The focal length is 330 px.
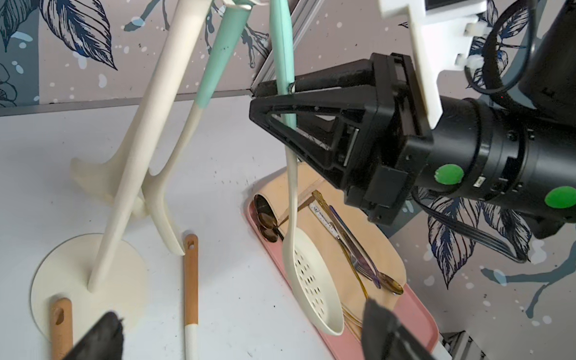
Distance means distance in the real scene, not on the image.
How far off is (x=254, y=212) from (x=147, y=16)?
0.41 m

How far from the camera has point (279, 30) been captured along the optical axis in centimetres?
19.5

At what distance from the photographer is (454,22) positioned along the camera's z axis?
17.1cm

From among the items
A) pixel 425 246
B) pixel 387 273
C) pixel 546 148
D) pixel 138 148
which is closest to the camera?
pixel 546 148

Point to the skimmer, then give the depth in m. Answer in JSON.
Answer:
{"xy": [278, 28], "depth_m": 0.194}

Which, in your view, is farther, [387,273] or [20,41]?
[387,273]

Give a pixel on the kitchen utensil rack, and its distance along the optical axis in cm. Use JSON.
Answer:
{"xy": [142, 135], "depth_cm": 24.6}

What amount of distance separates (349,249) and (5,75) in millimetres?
703

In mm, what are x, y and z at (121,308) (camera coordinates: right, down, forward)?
(-216, 152, 417)

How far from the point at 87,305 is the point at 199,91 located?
308mm

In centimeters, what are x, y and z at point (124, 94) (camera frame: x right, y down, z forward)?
(-35.6, -17.4, 65.6)

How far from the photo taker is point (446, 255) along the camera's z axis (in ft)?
2.55

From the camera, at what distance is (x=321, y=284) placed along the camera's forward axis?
28.5 cm

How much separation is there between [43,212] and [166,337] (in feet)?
0.77

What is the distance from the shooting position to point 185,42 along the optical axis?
19.9 cm

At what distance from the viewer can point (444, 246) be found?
77.5 cm

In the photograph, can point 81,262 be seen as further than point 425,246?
No

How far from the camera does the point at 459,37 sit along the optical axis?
17.7cm

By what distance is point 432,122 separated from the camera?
7.33 inches
